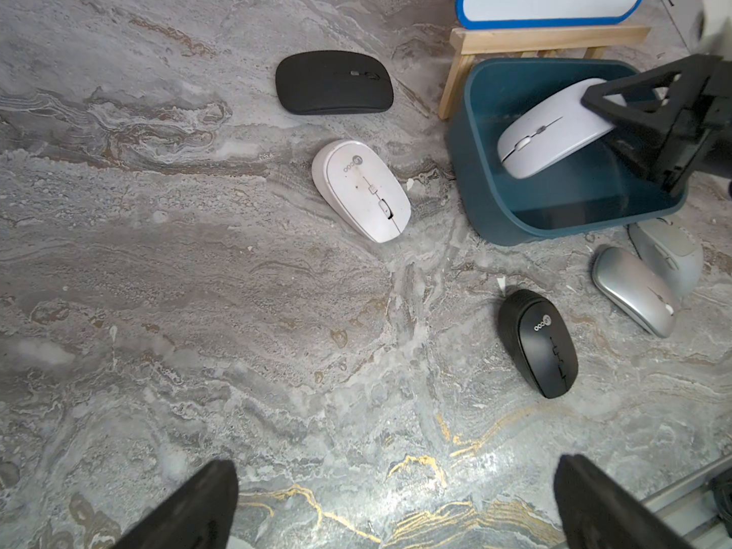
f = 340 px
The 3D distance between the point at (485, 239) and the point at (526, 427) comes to 16.9 cm.
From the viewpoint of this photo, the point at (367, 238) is 30.4 cm away.
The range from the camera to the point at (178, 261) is 27.7 cm.
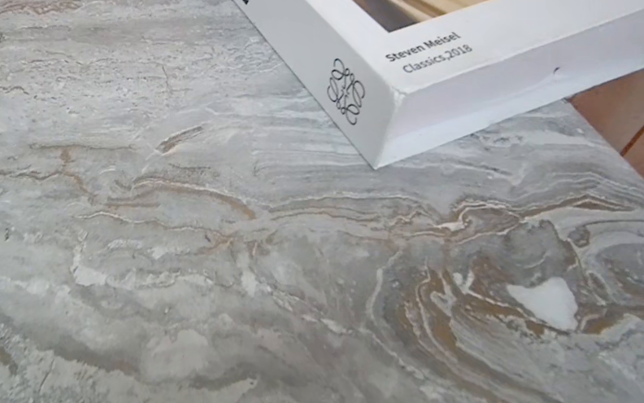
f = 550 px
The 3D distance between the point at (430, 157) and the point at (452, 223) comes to 3.3 cm.
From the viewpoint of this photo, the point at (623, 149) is 35.1 cm away.
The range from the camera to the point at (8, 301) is 18.3 cm.
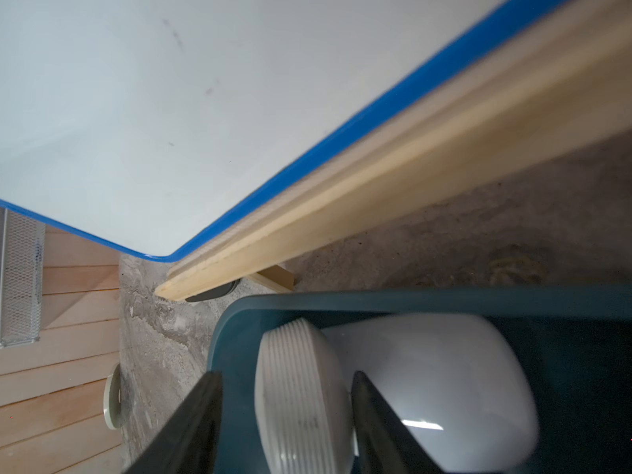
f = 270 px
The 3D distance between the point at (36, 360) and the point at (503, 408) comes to 74.9 cm.
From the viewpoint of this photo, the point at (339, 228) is 7.2 cm away.
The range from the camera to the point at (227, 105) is 6.4 cm.
